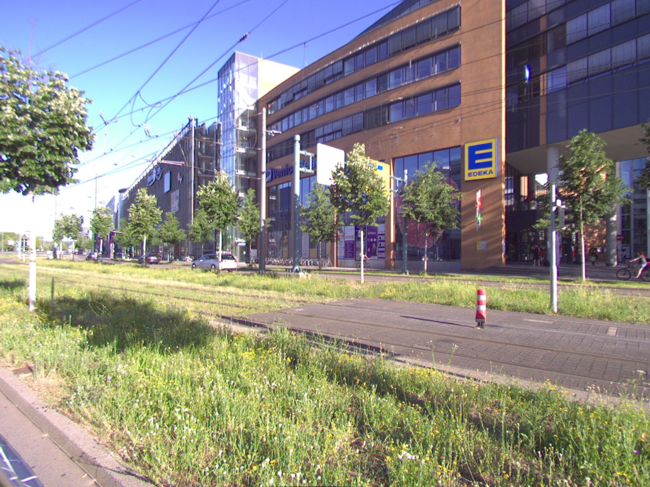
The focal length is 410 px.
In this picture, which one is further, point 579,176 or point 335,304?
point 579,176

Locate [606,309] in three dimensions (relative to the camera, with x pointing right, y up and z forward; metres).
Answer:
(7.20, -1.65, 10.52)

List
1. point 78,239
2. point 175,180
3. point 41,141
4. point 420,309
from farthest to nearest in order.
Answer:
point 175,180, point 78,239, point 420,309, point 41,141

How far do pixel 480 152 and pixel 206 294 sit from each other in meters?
25.6

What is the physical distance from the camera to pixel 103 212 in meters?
40.9

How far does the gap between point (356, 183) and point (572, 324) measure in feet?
34.0

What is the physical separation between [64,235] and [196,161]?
25.3m

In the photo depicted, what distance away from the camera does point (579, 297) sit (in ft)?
38.2

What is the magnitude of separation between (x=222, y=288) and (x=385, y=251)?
22.4m

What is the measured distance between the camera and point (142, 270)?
29067 millimetres

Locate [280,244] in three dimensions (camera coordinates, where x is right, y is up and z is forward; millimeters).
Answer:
(-5834, -162, 53312)

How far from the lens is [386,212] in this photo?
18.1 metres

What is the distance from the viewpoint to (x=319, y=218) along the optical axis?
35.1 meters

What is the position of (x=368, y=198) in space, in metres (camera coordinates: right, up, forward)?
(1.84, 1.88, 17.29)

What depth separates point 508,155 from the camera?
116ft

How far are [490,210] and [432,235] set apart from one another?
6497 mm

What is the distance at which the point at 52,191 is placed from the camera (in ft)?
28.0

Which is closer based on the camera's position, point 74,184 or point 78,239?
point 74,184

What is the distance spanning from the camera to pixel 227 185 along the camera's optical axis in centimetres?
2554

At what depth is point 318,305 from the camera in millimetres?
12623

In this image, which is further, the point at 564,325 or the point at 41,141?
the point at 564,325

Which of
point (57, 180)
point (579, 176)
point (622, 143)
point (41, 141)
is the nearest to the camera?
point (41, 141)

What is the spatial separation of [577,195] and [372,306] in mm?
17133
